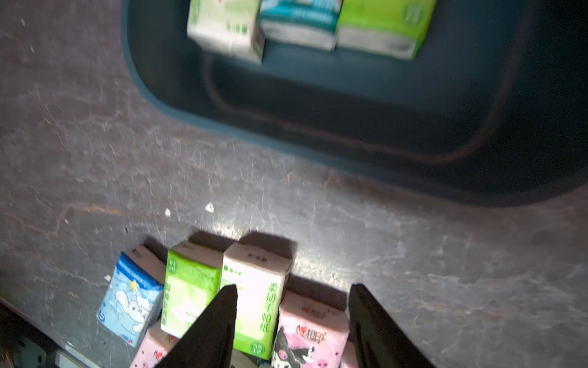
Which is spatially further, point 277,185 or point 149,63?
point 277,185

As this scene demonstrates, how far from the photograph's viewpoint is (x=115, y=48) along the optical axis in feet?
0.666

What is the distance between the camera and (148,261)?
203 mm

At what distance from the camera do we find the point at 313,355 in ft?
0.506

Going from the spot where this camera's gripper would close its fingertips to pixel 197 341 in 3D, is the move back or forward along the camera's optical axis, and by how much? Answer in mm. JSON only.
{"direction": "back", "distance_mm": 32}

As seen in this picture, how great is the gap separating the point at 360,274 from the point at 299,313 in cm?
5.6

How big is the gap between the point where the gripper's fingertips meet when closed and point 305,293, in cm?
9.7

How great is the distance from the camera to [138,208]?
0.215 m

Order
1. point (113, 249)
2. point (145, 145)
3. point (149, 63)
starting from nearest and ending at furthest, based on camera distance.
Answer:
1. point (149, 63)
2. point (145, 145)
3. point (113, 249)

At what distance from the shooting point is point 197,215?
20.0 centimetres

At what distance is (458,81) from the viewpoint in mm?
137

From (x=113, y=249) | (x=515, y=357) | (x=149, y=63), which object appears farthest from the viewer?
(x=113, y=249)

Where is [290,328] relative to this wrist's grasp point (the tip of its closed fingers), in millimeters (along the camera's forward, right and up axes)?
(62, 0, -55)

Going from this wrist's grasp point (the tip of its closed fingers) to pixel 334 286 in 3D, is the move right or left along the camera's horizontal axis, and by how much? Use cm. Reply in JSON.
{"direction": "right", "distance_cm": 3.7}

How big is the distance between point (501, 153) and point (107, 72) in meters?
0.335

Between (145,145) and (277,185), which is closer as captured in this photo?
(277,185)

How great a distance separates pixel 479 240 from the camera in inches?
5.78

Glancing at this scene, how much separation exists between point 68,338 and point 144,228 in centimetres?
19.5

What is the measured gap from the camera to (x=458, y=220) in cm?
14.9

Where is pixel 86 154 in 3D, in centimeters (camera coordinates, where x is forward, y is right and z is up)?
(22.5, -22.3, 2.6)

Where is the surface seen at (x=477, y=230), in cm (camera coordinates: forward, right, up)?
(14.7, 13.4, -3.4)

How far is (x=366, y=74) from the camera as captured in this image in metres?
0.150

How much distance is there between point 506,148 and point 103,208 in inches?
13.95

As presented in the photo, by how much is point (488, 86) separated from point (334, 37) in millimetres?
104

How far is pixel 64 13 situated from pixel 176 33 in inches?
7.19

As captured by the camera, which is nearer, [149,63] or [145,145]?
[149,63]

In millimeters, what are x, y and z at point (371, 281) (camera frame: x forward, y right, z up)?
(167, 66, -77)
